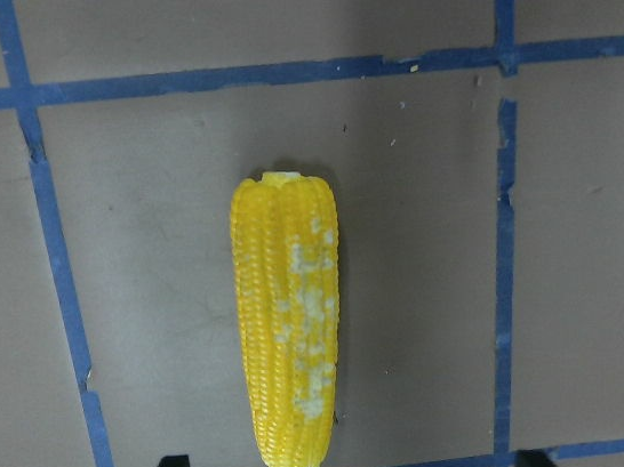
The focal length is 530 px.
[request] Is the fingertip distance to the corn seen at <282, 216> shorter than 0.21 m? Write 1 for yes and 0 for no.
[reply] 1
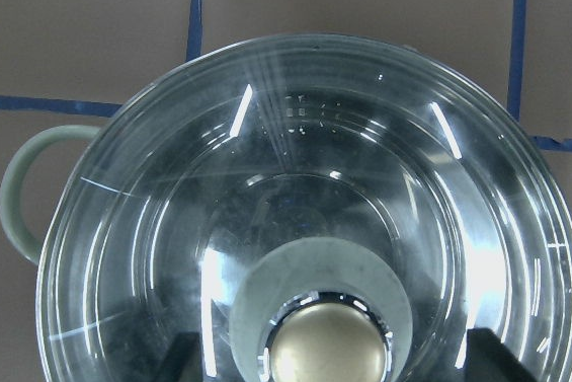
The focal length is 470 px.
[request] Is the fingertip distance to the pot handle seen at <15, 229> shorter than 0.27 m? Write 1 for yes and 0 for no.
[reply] 1
